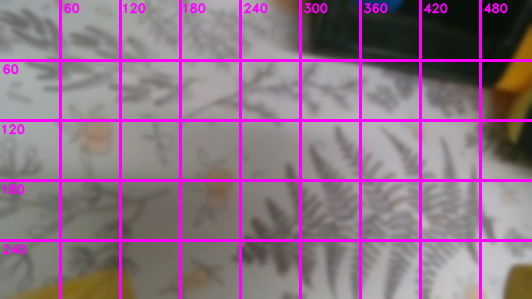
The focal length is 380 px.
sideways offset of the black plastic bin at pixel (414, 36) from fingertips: right by 52 millimeters
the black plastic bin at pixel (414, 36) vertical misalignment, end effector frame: up by 39 millimeters
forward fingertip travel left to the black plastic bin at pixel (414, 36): 132 millimeters
